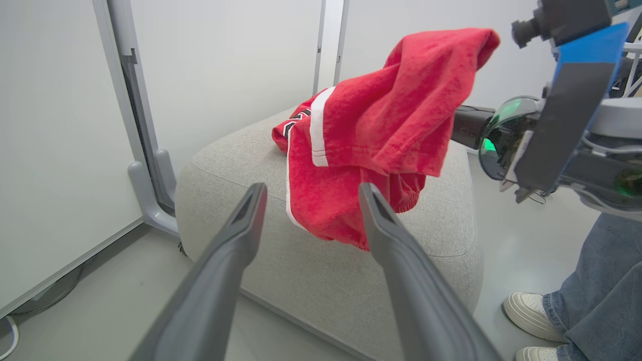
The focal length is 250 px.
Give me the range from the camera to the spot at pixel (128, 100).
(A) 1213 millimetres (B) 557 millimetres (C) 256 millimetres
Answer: B
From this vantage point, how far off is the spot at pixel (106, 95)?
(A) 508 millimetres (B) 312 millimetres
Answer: A
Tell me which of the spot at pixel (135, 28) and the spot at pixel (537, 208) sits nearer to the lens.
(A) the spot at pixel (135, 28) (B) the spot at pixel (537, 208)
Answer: A
